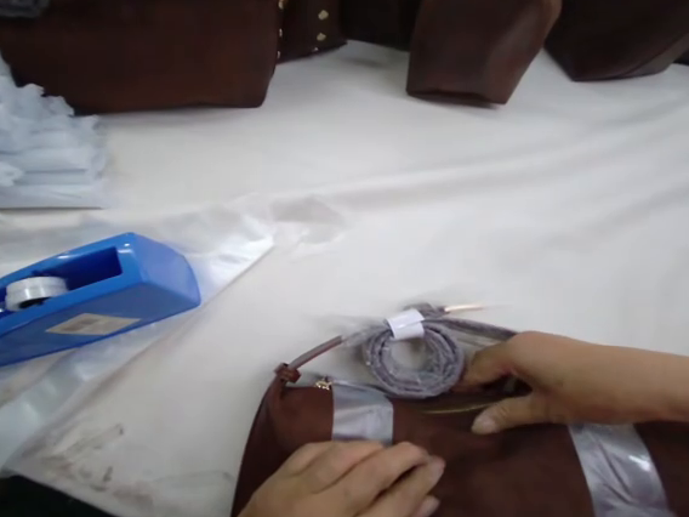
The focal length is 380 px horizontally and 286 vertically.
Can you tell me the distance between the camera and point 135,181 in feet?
1.302

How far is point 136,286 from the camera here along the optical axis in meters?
0.270

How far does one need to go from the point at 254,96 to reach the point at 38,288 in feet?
1.200

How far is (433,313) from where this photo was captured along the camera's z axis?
1.056ft

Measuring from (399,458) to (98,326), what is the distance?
0.842 feet

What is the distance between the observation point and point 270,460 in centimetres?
26.5

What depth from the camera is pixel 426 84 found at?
438mm

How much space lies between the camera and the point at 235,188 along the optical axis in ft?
1.312

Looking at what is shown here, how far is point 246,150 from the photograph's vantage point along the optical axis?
436 millimetres

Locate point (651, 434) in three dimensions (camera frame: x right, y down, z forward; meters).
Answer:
(0.202, 0.152, 0.268)

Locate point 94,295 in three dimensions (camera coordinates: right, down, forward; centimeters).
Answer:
(-18.2, 3.5, 26.9)

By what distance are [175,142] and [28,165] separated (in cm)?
14.9

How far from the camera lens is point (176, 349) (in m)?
0.338

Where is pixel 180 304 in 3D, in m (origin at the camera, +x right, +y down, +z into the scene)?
(-0.149, 0.054, 0.340)

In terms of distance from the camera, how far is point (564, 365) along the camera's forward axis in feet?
0.811

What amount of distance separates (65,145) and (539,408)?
51.9cm

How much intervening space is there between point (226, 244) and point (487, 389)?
29.1 cm

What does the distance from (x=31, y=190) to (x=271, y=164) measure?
245 mm
